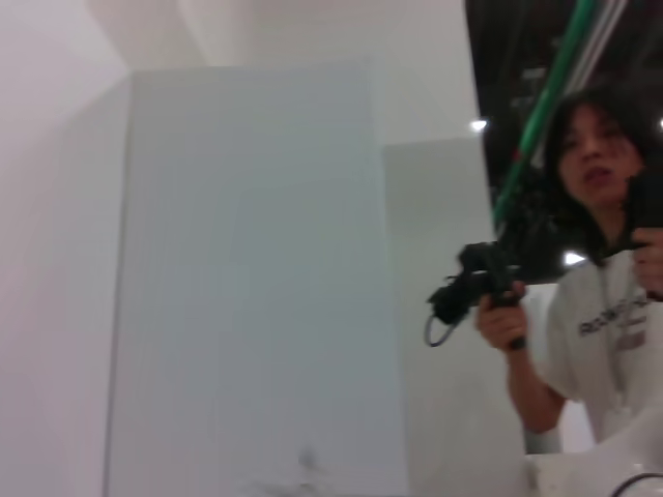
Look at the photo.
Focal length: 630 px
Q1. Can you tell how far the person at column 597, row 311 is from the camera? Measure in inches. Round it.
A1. 46

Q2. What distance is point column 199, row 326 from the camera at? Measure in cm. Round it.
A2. 88

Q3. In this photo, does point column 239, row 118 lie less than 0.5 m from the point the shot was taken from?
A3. no

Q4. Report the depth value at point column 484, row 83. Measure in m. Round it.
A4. 5.25

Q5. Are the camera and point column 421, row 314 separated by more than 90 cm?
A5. yes

